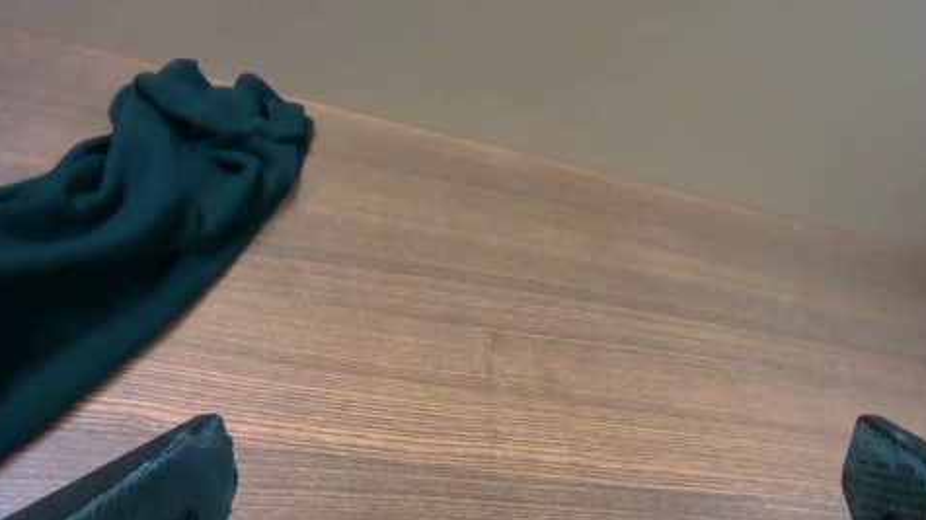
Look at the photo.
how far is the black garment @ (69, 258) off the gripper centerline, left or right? Left by 20.8 cm.
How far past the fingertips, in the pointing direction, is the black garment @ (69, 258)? Approximately 16.8 cm.
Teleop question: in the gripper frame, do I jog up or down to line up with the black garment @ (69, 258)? Down.
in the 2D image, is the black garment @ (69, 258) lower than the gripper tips No.
